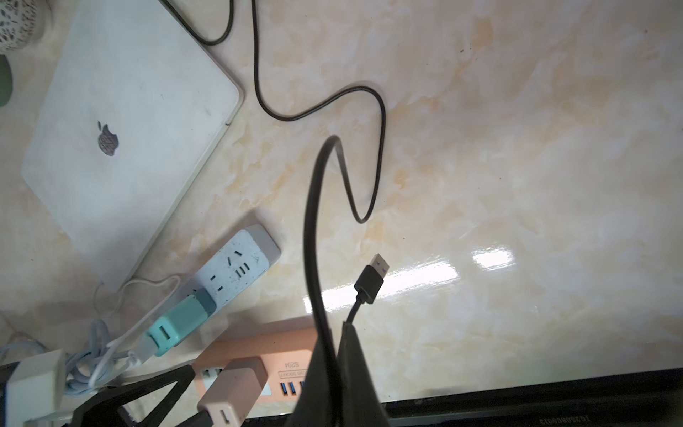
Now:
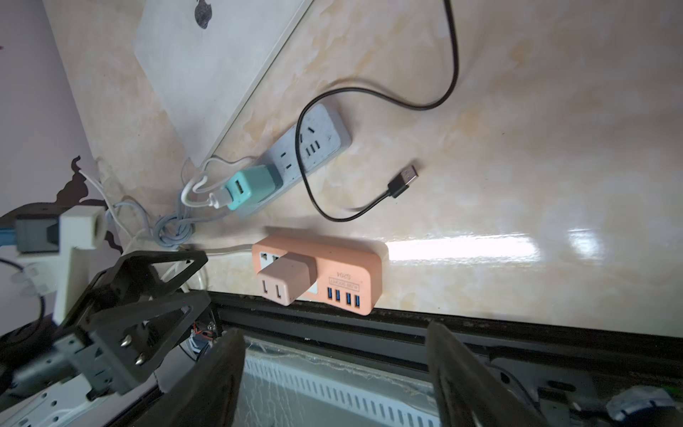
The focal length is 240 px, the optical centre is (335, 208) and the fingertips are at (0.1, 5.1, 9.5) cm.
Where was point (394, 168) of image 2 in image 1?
[324, 273]
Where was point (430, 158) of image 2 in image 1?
[352, 263]
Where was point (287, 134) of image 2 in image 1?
[214, 259]
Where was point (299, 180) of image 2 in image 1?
[233, 300]
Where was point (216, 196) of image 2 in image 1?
[137, 354]
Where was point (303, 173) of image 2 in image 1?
[236, 294]
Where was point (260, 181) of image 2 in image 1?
[189, 318]
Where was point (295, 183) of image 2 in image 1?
[230, 303]
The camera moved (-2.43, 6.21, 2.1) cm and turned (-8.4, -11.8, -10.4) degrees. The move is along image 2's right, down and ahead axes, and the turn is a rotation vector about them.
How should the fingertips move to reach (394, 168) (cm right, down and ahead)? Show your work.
Match in image 1: (324, 273)
Lens distortion: small, but non-square pixels can throw off triangulation
Estimated depth ≈ 22.6 cm
Right of the camera ≈ 5.6 cm
Down from the camera ≈ -3.6 cm
From the fingertips = (right, down, depth) - fingertips = (5.6, -3.6, 22.6) - (0.1, 5.1, 9.5) = (5.5, -8.7, 13.1) cm
Between the fingers? no
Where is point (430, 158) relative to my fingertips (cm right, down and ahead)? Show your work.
Match in image 1: (352, 263)
Lens distortion: small, but non-square pixels can throw off triangulation
Estimated depth ≈ 20.9 cm
Right of the camera ≈ 8.3 cm
Down from the camera ≈ -4.1 cm
From the fingertips = (right, down, depth) - fingertips = (8.3, -4.1, 20.9) - (0.1, 5.1, 9.5) = (8.2, -9.2, 11.4) cm
Between the fingers? no
